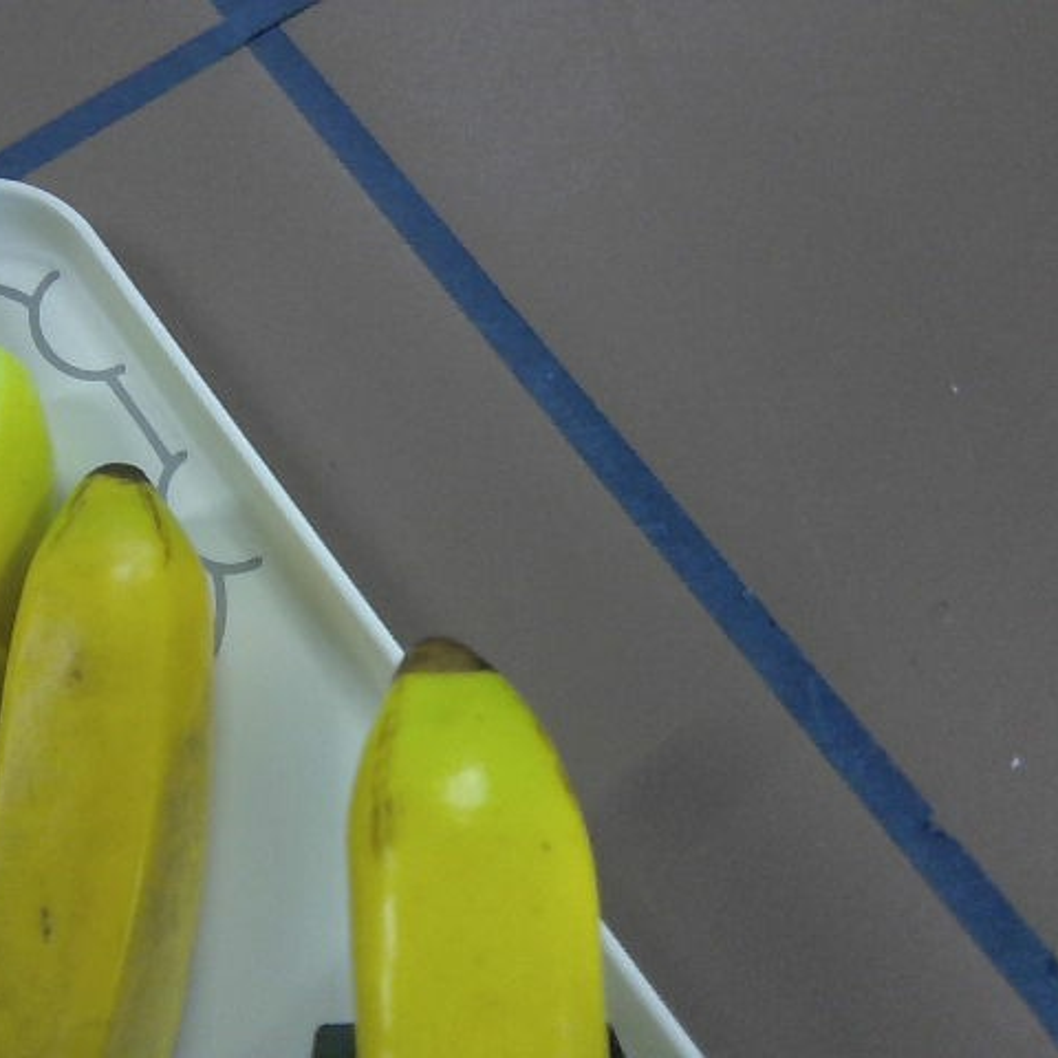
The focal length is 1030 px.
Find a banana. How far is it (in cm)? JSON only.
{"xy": [472, 887], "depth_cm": 10.9}
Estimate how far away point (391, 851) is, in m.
0.11
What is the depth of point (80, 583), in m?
0.18
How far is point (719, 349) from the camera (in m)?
0.22
